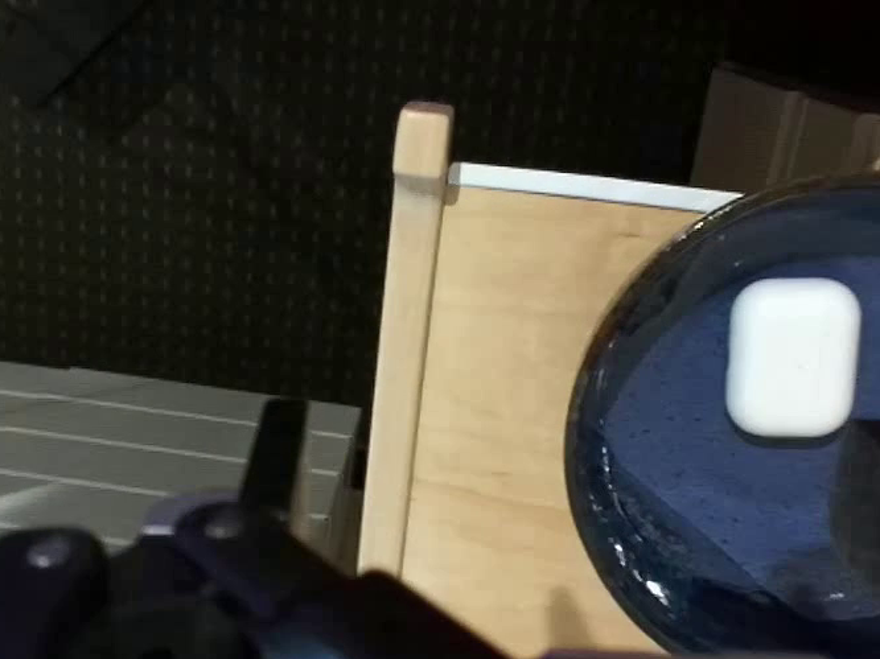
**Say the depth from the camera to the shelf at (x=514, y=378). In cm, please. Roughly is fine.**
About 40 cm.

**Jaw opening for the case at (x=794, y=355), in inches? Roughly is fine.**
Somewhere near 2 in.

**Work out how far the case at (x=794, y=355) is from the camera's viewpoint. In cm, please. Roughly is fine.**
It's about 36 cm away.

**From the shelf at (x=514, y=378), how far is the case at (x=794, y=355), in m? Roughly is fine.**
About 0.11 m apart.

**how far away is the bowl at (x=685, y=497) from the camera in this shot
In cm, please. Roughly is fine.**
Approximately 39 cm.

